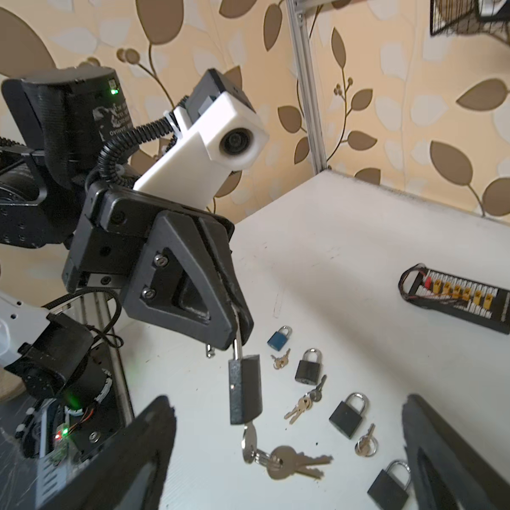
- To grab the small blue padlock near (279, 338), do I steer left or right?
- left
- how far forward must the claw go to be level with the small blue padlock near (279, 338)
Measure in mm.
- 299 millimeters
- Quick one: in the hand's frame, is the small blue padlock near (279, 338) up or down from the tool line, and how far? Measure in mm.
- down: 252 millimeters
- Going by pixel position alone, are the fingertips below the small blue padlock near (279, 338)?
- yes
